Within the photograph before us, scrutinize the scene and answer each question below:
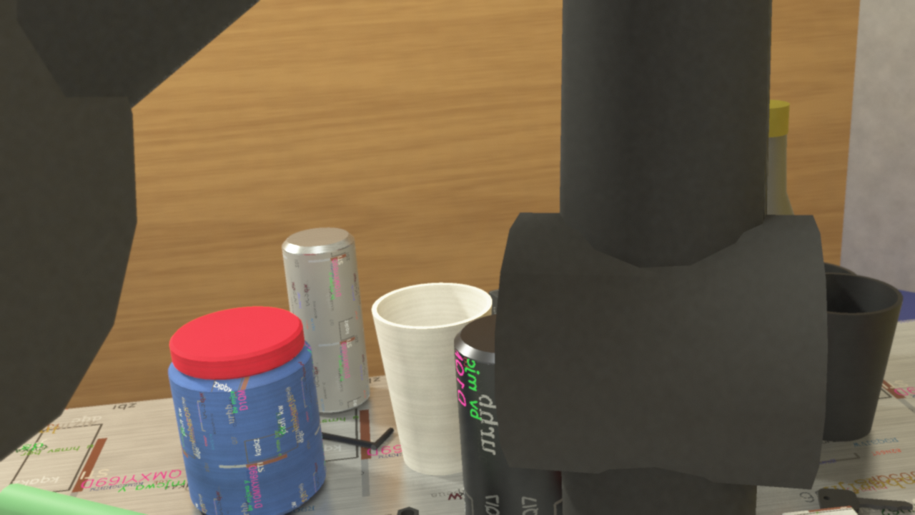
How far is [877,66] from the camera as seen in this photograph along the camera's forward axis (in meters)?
2.639

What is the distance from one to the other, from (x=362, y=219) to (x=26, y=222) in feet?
2.957

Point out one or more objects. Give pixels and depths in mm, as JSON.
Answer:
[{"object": "jar", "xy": [247, 411], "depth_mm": 555}, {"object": "key", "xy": [856, 503], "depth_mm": 560}]

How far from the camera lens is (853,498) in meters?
0.564

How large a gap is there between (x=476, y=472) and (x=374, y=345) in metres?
0.569

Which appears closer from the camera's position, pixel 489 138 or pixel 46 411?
pixel 46 411

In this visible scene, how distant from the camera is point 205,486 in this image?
0.577 metres

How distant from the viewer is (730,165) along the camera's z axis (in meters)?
0.292

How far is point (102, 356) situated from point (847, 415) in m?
0.794

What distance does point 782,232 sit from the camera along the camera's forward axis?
0.293 meters

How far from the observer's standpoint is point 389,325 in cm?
58.5

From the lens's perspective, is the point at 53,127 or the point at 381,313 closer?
the point at 53,127

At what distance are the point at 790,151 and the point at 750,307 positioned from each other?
0.865 m

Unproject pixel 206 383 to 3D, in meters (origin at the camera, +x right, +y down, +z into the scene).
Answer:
(-0.147, 0.074, 0.553)

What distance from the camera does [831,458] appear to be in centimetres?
61.3

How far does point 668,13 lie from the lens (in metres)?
0.287

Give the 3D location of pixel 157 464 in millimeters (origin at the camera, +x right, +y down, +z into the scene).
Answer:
(-210, 145, 658)

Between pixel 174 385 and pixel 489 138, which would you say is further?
pixel 489 138
